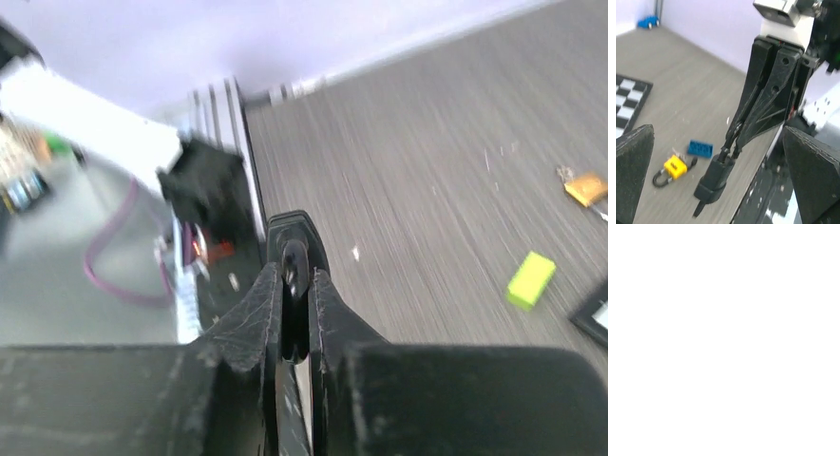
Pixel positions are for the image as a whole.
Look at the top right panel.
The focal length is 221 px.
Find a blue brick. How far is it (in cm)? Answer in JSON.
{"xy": [700, 149], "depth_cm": 57.6}
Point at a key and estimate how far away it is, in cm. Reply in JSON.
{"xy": [714, 175], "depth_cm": 24.3}
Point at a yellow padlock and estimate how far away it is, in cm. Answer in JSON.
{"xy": [674, 166], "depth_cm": 51.4}
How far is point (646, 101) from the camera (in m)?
0.663
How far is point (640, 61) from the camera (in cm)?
78.5
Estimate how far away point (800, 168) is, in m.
0.116
